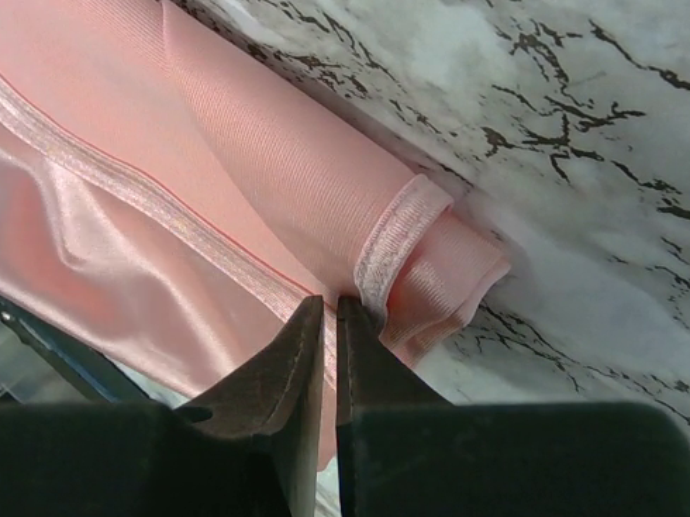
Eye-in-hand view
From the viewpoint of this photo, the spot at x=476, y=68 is 9 centimeters away.
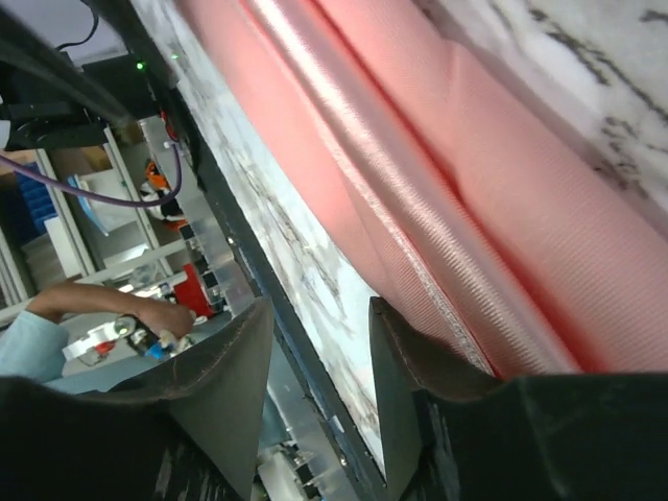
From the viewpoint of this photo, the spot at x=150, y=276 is 218 centimeters away.
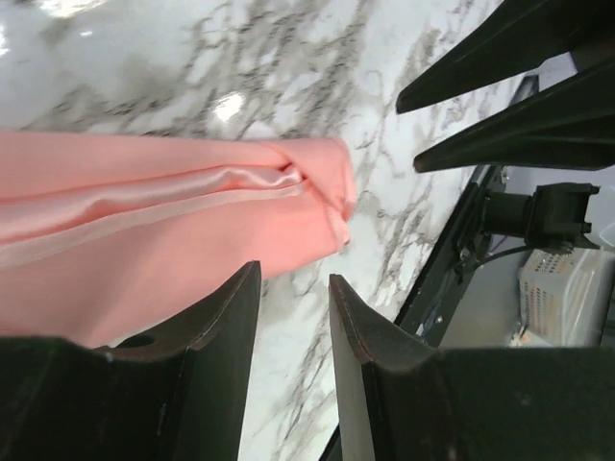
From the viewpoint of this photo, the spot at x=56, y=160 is 14 centimeters away.
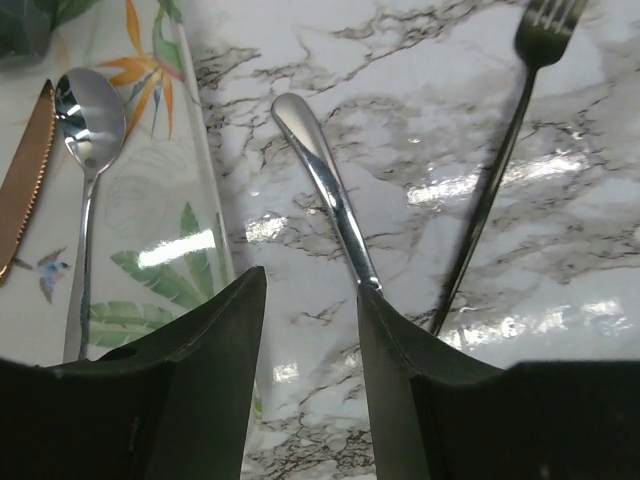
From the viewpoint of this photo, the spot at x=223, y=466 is 10 centimeters away.
